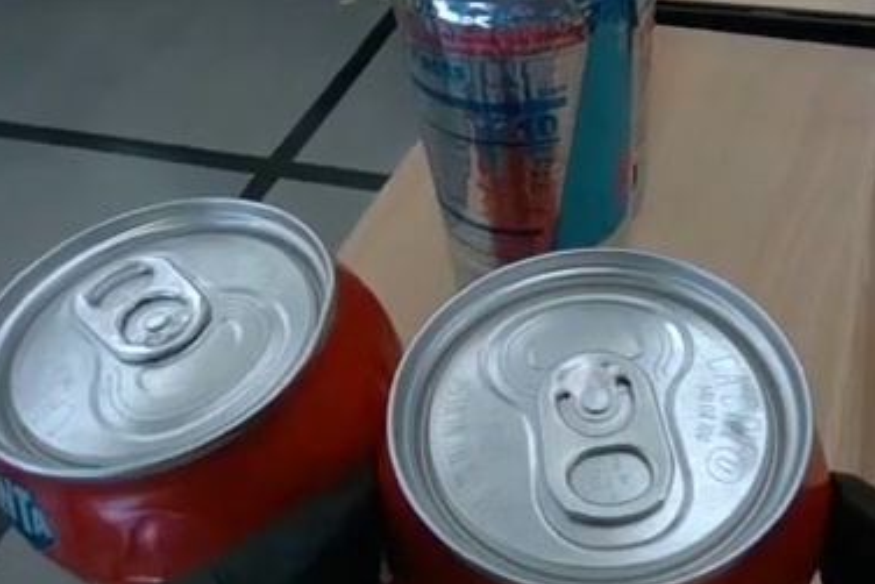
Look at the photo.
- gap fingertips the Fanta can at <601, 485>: 2 centimeters
